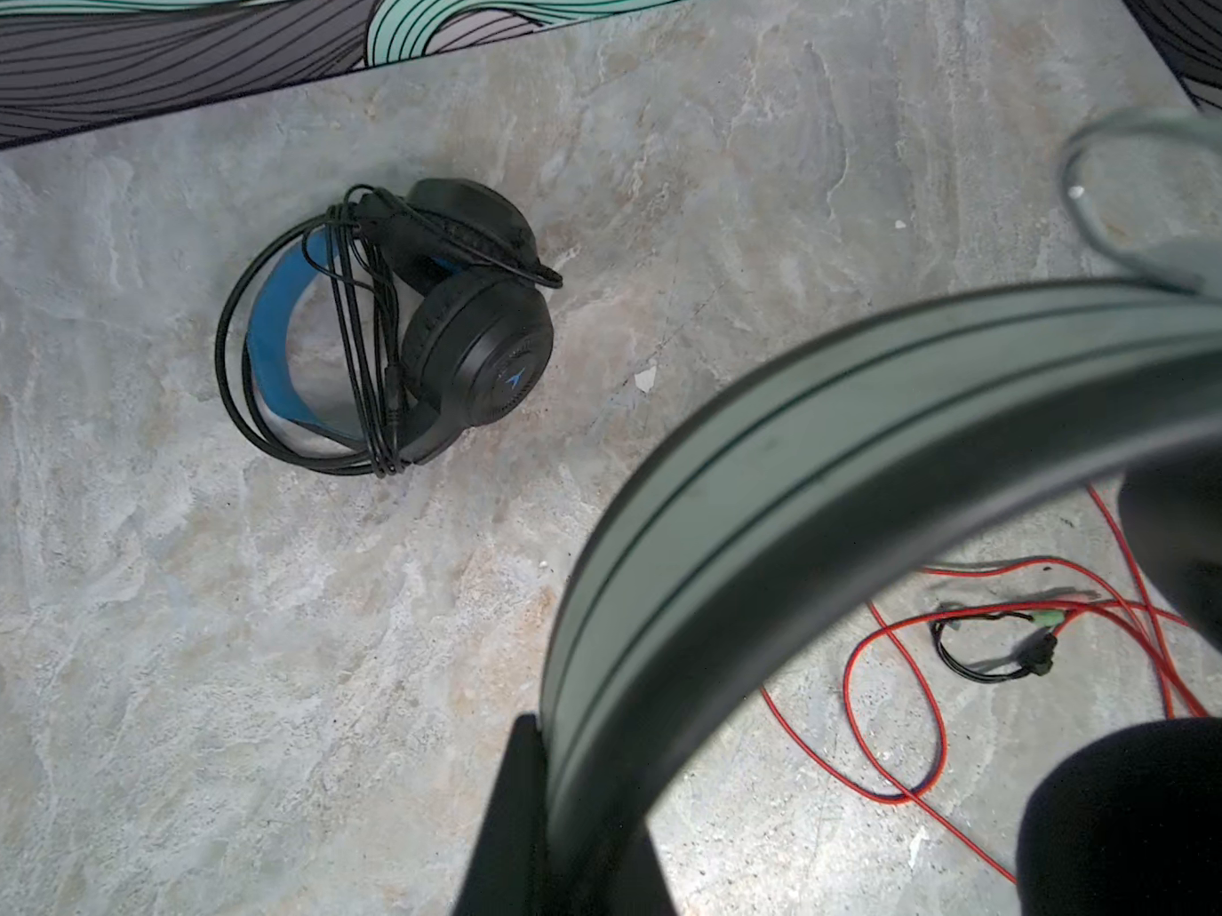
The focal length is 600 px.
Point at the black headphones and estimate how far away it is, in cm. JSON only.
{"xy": [438, 380], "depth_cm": 34.8}
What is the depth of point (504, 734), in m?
0.37
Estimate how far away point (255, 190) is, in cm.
46.9
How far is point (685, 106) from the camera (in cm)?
50.9
